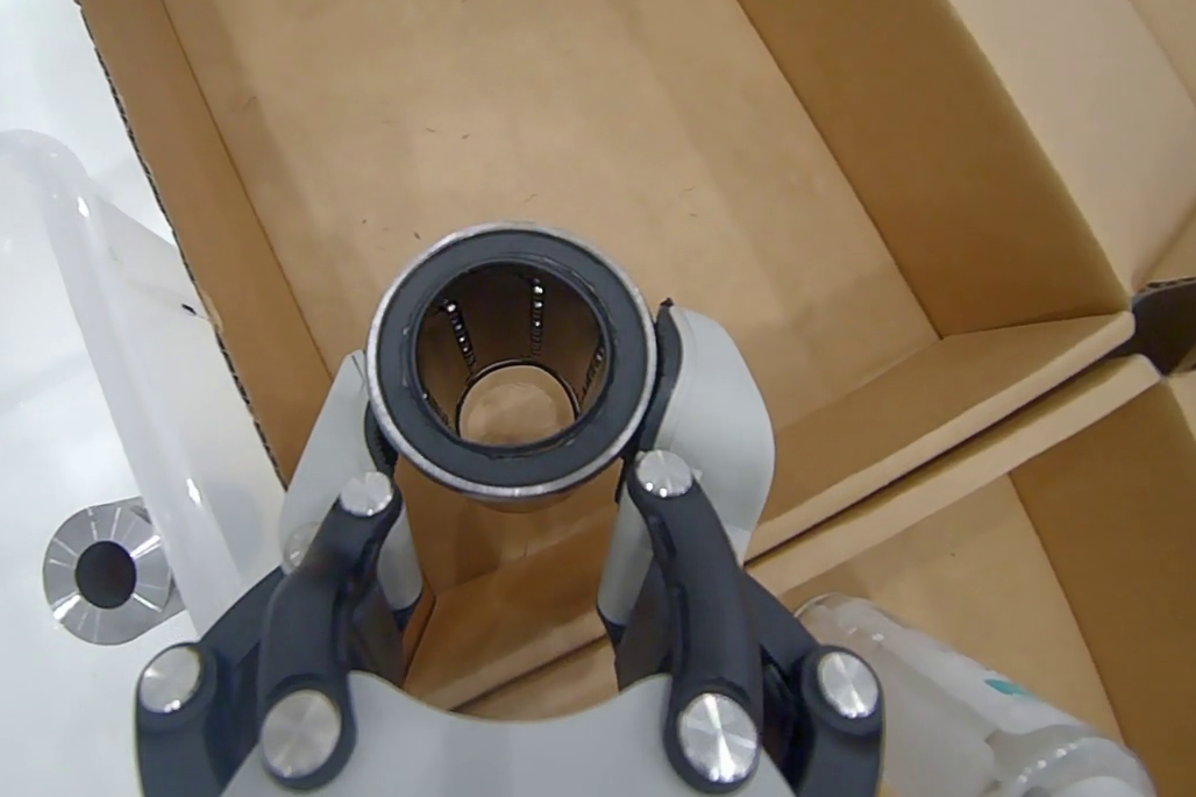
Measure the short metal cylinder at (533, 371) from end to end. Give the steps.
Physical span ~ 5.4 cm
Edge pixels: (378, 309), (642, 415)
Apparent span = sqrt((642 - 378)**2 + (415 - 309)**2) = 284 px
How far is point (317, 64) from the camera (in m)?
0.210
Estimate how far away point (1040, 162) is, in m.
0.135
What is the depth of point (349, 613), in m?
0.073
